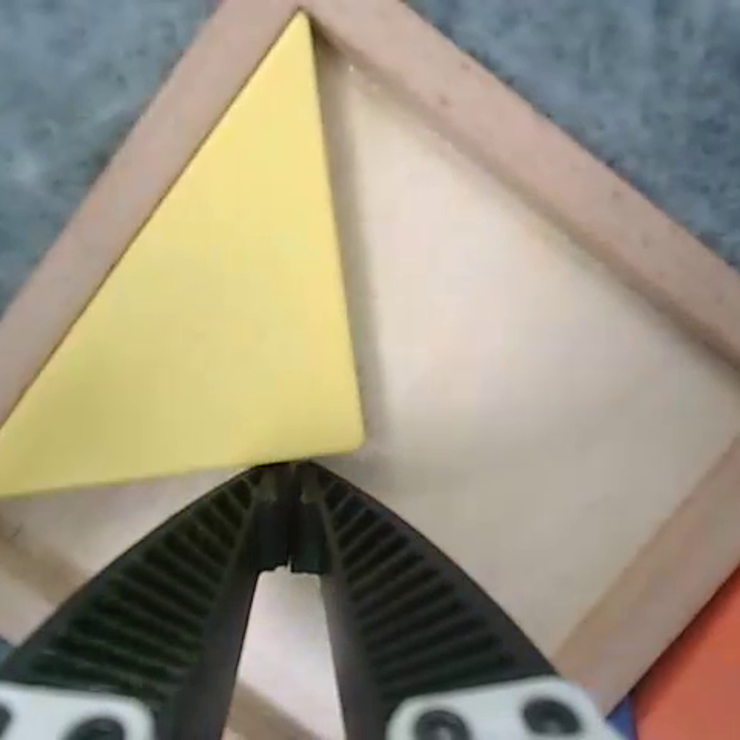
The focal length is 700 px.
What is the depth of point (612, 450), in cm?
12.2
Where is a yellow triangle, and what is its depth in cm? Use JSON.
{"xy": [205, 324], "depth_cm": 11.6}
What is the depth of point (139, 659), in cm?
8.2
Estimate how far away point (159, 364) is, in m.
0.12
